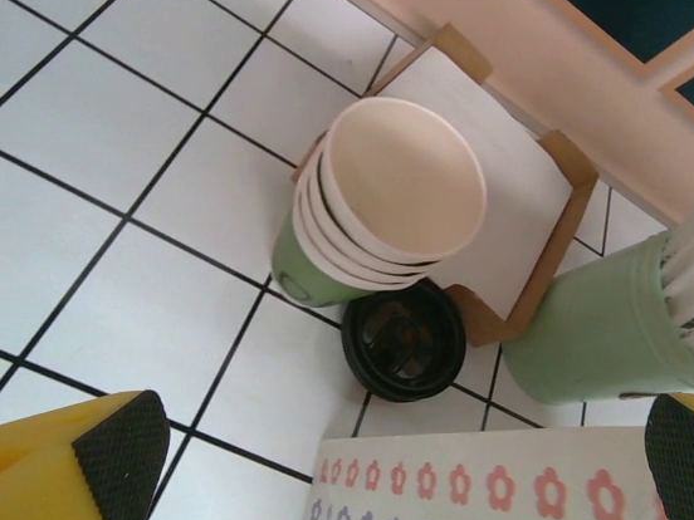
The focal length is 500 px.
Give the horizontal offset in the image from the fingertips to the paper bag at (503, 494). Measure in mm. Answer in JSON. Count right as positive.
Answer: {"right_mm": 33}
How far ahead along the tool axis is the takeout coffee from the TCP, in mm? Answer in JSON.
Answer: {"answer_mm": 215}
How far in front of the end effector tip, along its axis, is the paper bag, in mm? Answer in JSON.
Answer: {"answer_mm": 42}
